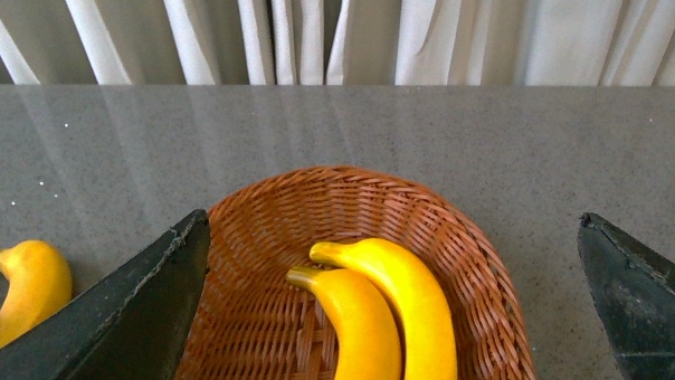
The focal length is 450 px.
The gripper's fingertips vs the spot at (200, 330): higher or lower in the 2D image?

higher

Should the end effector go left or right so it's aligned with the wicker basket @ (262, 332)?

left

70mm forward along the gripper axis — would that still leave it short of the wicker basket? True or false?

true

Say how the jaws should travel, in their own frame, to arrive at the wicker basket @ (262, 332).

76mm to the left, 213mm down, 121mm forward

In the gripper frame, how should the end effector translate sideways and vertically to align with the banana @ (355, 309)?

10mm to the left, 176mm down

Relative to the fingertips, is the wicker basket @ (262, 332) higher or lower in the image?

lower

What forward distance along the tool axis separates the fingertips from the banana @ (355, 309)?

approximately 112mm

